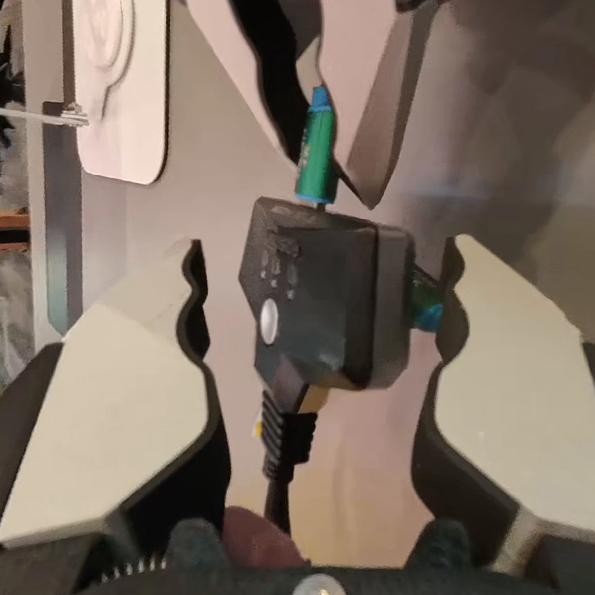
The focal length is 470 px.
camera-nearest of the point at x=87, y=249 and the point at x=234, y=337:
the point at x=234, y=337
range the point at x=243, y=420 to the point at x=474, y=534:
0.246 m
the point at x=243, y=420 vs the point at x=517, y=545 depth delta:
0.241 m
